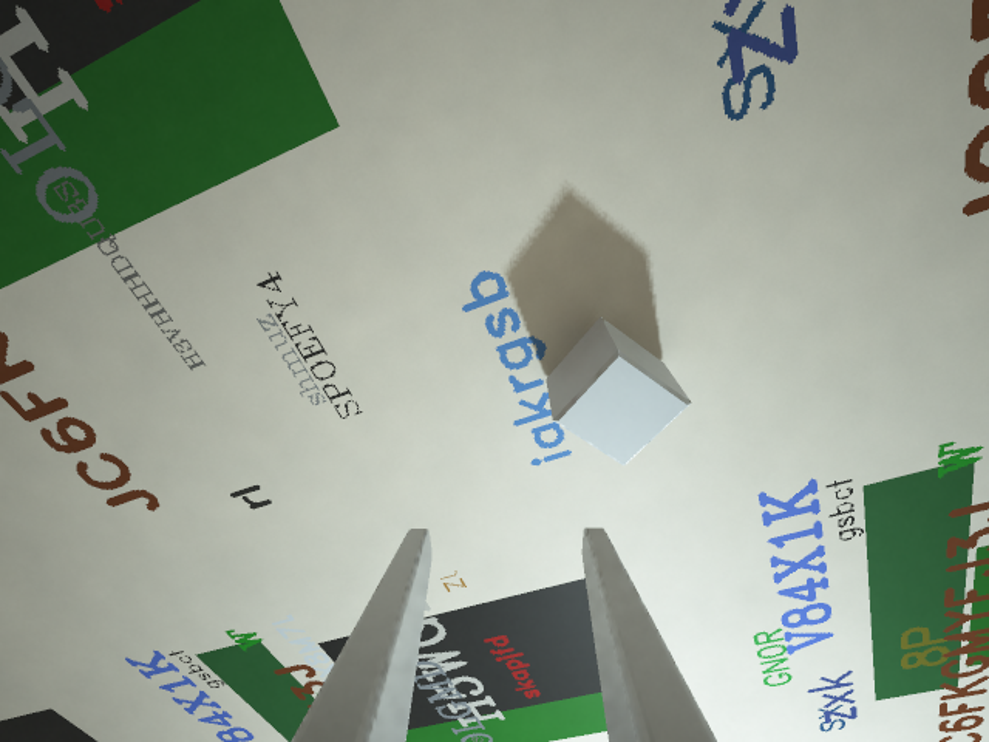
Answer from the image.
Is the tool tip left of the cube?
yes

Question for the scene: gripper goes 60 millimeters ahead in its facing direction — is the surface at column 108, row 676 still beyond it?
yes

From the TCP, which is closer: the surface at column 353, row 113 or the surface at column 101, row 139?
surface at column 353, row 113

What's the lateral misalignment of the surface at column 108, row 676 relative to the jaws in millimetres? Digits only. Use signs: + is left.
255

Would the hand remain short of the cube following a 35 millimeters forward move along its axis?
yes

